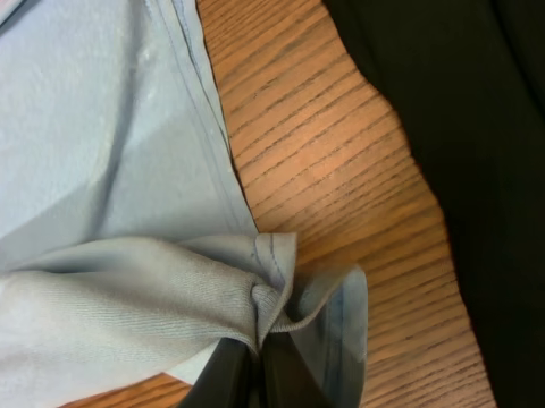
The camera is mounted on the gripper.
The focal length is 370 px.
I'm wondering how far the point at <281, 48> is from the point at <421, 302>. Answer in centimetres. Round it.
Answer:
16
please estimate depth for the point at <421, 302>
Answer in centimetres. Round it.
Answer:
20
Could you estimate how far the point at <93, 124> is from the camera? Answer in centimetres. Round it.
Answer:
24
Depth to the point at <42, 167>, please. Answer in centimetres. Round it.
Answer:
24
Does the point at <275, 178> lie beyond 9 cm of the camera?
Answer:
Yes.
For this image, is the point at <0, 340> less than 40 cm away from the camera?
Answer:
Yes.
